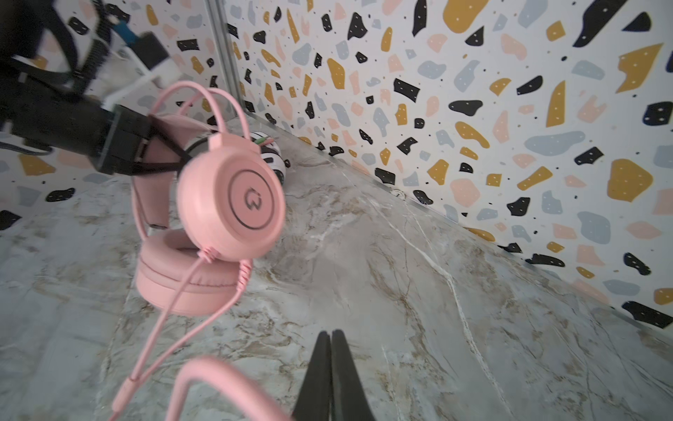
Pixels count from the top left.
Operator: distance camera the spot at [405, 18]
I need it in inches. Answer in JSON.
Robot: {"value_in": 15.2}
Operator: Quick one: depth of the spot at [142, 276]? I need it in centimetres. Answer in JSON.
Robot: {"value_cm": 20.2}
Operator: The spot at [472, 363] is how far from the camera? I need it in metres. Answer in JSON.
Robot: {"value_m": 0.336}
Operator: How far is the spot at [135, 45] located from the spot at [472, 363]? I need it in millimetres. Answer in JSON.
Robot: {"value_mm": 554}
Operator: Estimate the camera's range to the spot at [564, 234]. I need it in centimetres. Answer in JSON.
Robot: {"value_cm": 41.2}
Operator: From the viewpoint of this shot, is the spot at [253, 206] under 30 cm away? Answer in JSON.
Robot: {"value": true}
